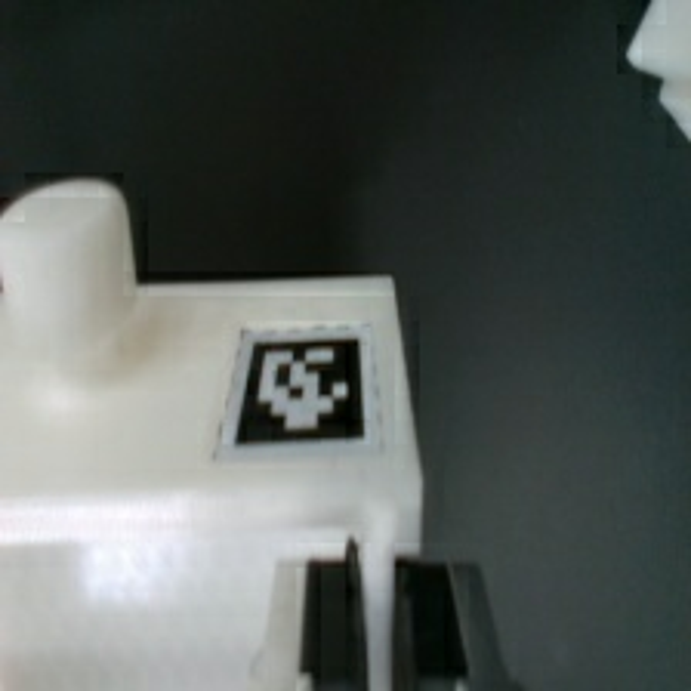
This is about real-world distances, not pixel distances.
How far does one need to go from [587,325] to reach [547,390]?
0.54 inches

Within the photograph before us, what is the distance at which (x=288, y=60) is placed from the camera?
11.9 centimetres

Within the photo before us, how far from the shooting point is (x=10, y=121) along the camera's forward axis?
4.97 inches

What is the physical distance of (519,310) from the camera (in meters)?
0.128

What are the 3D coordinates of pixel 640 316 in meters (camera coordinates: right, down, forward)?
(0.075, -0.003, 0.127)

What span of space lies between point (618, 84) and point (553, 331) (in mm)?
37

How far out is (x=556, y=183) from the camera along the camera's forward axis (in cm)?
12.1

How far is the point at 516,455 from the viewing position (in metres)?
0.137

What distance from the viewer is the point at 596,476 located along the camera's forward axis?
13.7cm

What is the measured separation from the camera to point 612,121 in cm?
11.7

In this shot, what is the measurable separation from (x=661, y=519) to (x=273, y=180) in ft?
0.397

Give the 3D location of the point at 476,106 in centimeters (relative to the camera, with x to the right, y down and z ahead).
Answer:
(3.1, -3.2, 11.8)

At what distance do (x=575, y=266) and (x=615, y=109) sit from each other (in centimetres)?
2.3

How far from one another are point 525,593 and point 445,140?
8.1cm

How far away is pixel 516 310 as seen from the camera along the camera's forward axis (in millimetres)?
128

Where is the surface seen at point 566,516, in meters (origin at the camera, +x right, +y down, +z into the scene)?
(0.062, 0.029, 0.141)

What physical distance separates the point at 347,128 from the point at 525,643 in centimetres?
10.3

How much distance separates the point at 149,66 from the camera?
4.77 inches
